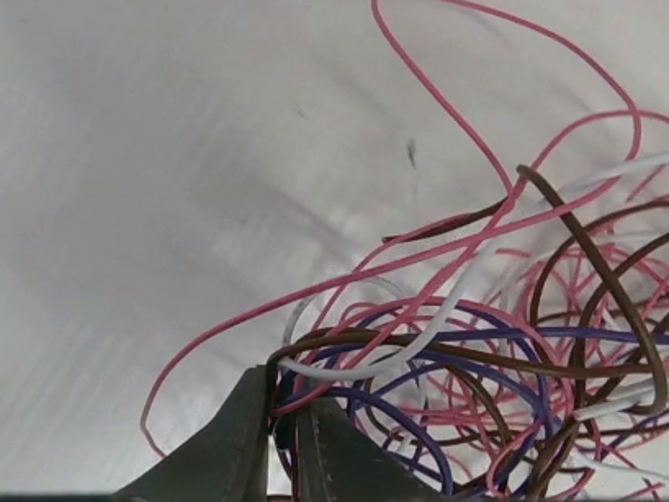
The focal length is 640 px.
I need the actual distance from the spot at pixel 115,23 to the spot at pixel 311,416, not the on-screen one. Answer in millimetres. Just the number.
115
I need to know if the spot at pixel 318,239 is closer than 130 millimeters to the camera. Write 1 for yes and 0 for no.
0
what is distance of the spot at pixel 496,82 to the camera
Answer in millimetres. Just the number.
187
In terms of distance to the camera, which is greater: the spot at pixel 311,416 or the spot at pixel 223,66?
spot at pixel 223,66
